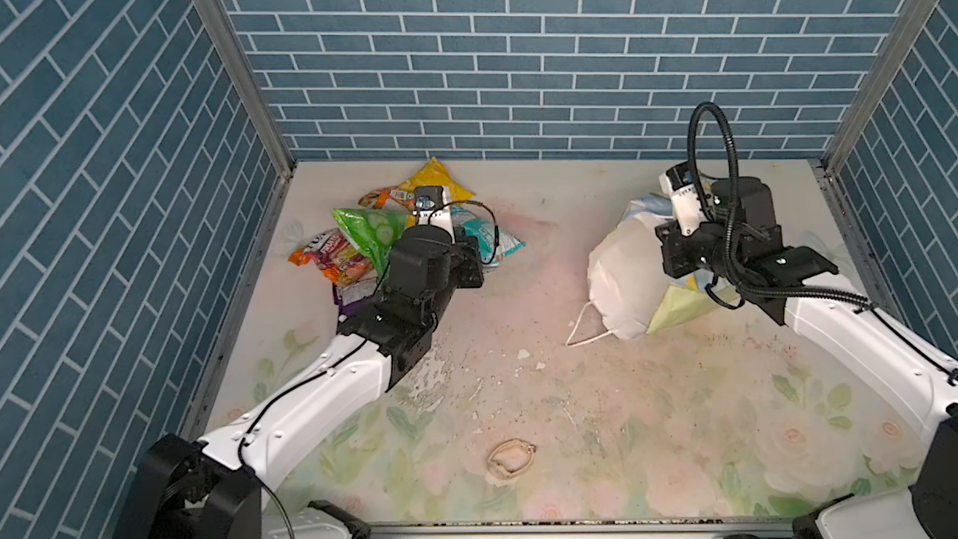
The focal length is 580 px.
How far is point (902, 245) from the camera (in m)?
1.056
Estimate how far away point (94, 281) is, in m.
0.736
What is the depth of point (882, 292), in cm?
109.5
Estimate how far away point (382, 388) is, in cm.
58.8
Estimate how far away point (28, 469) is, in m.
0.639
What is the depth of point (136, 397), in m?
0.813
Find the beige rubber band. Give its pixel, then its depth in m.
(492, 466), 0.826 m
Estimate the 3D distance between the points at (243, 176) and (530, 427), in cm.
73.8
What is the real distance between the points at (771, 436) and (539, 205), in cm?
58.8
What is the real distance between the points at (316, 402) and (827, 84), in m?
1.070
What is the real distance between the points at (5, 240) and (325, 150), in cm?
68.8
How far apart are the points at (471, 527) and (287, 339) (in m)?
0.435
